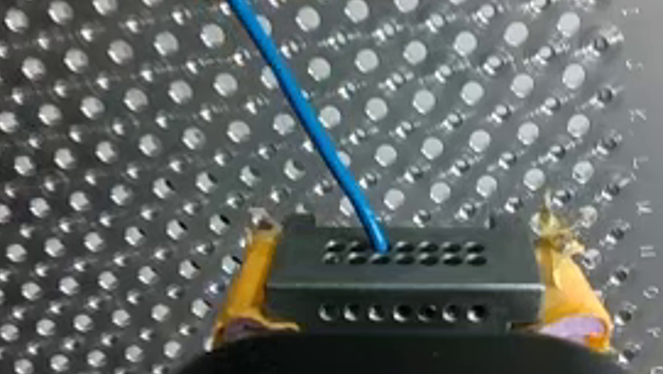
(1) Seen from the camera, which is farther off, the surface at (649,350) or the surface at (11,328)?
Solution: The surface at (11,328) sits farther back.
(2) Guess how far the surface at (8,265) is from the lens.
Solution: I'd say 0.361 m.
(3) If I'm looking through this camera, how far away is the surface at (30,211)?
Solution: I'd estimate 0.349 m.
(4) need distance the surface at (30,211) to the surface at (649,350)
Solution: It comes to 0.287 m.
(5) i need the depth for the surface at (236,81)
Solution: Depth: 0.311 m.
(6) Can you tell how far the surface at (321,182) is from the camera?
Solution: Somewhere near 0.318 m.
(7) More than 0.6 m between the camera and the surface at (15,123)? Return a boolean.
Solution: false
